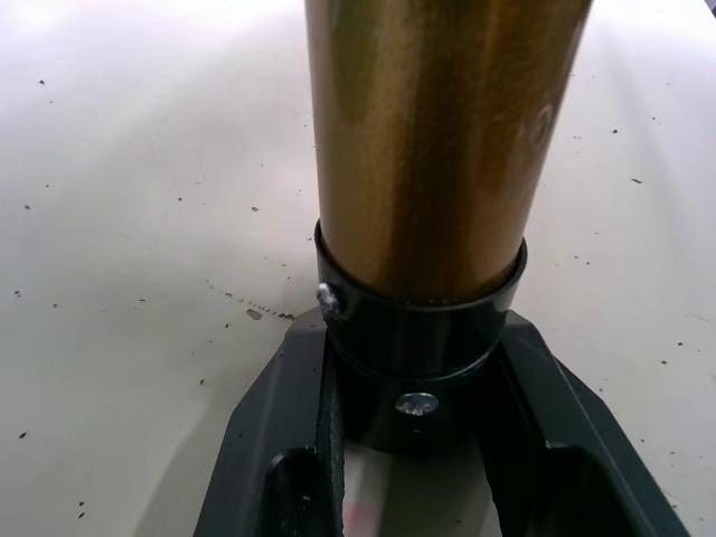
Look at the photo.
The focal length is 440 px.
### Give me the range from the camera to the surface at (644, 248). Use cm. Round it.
12 centimetres

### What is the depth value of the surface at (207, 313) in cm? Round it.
11 centimetres

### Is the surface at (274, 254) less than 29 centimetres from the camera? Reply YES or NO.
YES

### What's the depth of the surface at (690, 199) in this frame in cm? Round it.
14 centimetres

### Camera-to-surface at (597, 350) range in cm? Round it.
10 centimetres

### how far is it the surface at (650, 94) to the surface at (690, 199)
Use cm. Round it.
7 centimetres

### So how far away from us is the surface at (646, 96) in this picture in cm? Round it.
18 centimetres

